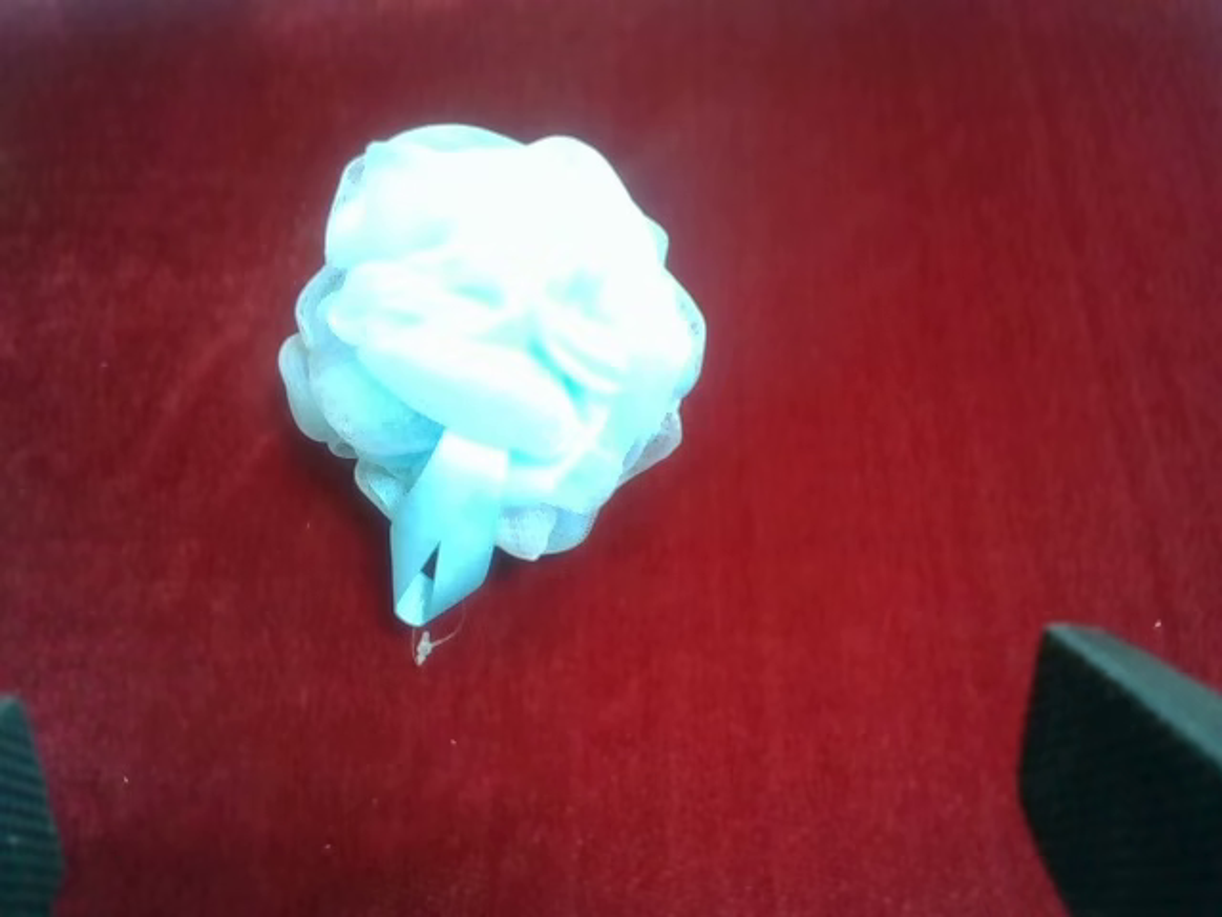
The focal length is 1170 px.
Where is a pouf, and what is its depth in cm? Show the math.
Pixel: (497, 335)
Edges: (384, 141), (587, 533)
Size in the image = √((587 − 384)² + (533 − 141)²) = 441 px
True size ≈ 13.7 cm
Distance from the camera = focal length × true size / size in the image = 1170 × 13.7 / 441 = 36.3 cm
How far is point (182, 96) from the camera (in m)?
0.55
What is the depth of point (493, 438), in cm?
34.2
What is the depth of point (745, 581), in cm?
40.2
